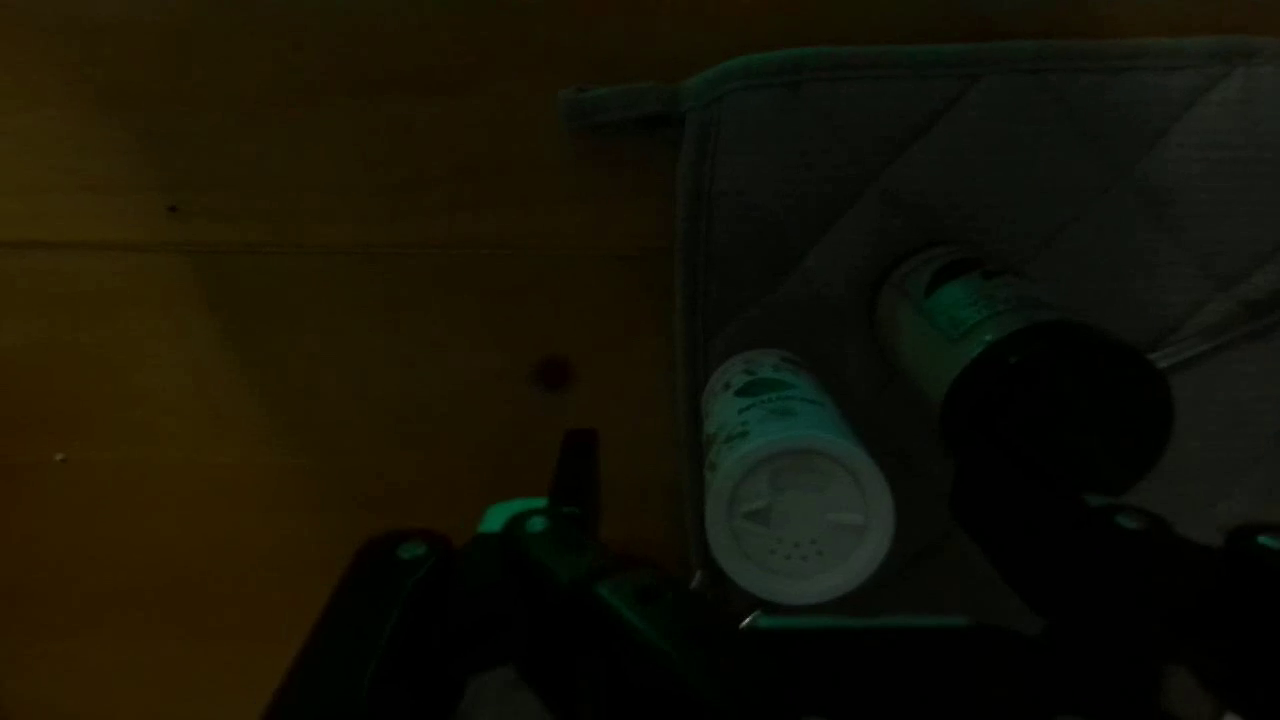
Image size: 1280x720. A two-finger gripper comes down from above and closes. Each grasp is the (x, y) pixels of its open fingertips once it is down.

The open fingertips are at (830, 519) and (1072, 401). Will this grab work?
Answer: No

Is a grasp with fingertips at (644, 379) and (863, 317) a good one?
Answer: No

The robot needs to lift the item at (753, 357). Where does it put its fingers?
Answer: [[665, 504], [902, 427]]

